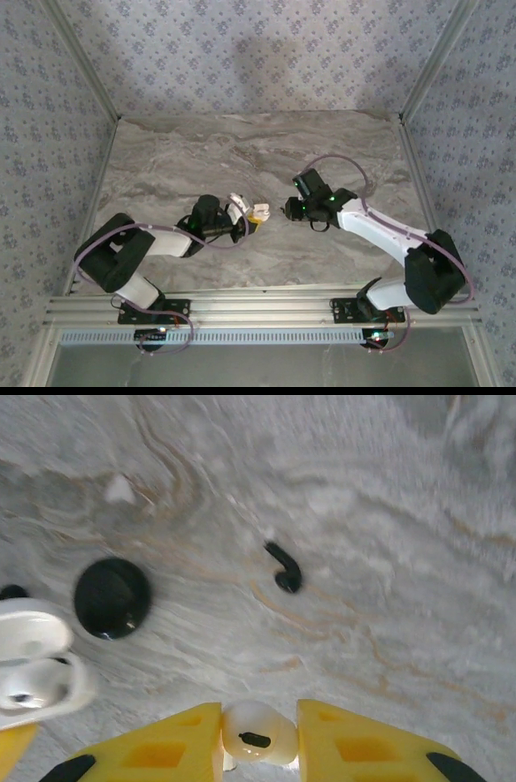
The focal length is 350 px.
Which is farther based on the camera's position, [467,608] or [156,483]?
[156,483]

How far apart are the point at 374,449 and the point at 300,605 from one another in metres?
0.089

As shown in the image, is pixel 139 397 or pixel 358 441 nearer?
pixel 358 441

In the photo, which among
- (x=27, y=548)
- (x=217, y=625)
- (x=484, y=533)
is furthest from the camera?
(x=27, y=548)

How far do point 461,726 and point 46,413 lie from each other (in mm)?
317

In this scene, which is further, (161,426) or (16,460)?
(16,460)

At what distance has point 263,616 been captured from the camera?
19.1cm

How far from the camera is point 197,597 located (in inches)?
7.98

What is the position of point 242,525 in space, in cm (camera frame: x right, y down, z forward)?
(-0.9, -3.6, 19.5)

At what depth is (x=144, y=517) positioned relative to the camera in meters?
0.214

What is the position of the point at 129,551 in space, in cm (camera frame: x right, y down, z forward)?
(-8.1, -2.3, 21.7)

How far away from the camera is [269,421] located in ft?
0.628

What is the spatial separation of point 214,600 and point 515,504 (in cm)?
15.7

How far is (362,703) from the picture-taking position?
17.5 cm

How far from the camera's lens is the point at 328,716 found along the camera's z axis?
81mm

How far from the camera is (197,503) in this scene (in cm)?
20.4

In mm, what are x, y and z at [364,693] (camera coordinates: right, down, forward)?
(54, 54, 175)

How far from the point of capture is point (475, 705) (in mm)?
160

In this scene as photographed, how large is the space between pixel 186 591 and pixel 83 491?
10.2 cm

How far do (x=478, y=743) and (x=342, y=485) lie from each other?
0.460 ft

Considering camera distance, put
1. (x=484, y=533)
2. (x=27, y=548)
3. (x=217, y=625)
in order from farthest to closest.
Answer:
(x=27, y=548)
(x=217, y=625)
(x=484, y=533)

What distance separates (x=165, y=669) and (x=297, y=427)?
0.158 metres

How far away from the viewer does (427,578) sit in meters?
0.167
